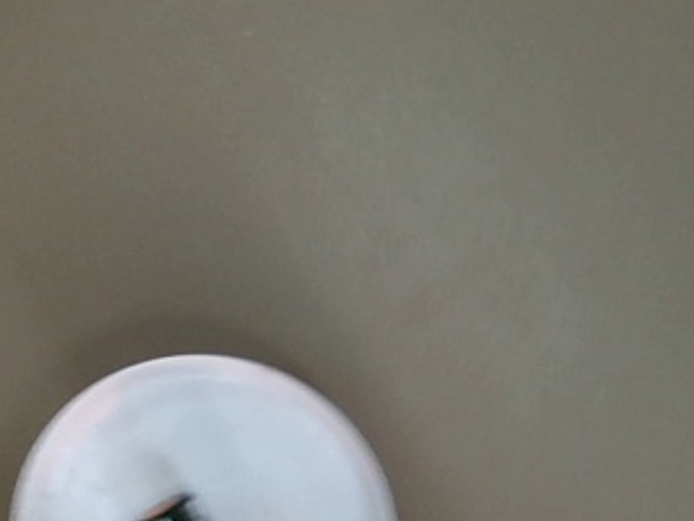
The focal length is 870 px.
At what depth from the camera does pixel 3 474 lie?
418 mm

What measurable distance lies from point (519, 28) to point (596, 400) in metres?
0.178

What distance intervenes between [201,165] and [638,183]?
8.08 inches

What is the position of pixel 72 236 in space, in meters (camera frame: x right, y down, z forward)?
(-0.136, -0.012, 0.424)

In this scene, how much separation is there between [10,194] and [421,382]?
22.4cm

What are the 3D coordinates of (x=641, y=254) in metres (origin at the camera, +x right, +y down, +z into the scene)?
(0.135, -0.001, 0.423)

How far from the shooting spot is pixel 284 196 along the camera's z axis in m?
0.425

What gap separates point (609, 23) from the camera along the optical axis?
428mm

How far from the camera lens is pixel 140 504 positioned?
41.2 centimetres

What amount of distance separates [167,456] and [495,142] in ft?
0.711

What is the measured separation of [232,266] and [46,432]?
12.2cm

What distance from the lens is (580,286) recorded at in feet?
1.385

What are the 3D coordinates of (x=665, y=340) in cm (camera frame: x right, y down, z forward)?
(14.7, 3.8, 42.1)

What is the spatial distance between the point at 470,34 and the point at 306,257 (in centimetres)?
12.8

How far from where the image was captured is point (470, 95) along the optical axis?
42.7 centimetres

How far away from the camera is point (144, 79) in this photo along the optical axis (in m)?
0.428

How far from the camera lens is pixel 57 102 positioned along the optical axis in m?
0.427

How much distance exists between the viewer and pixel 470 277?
423 mm
